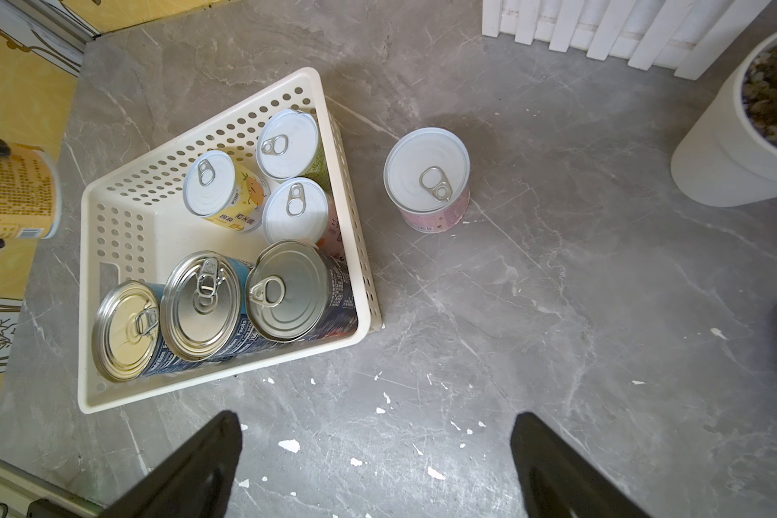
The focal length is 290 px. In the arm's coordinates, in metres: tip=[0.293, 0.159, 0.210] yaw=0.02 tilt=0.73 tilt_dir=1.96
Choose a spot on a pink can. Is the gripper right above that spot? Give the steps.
Pink can: pixel (429, 179)
Spot straight below the gripper: (432, 360)
Error right in the image ≈ 0.009 m
Error up in the image ≈ 0.148 m
Image right, in the arm's axes = (cos(yaw), sin(yaw)) = (cos(0.02), sin(0.02)) = (1.000, 0.020)
Image up, in the arm's axes = (-sin(yaw), cos(yaw)) = (-0.020, 1.000)
Move = error right × image right + error up × image up = 0.009 × (1.000, 0.020) + 0.148 × (-0.020, 1.000) = (0.006, 0.148) m
New position = tip + move = (0.293, 0.159) + (0.006, 0.148) = (0.299, 0.307) m
Distance to move = √(0.006² + 0.148²) = 0.148 m
Lined up (within 0.02 m)? 0.148 ≥ 0.02, so no
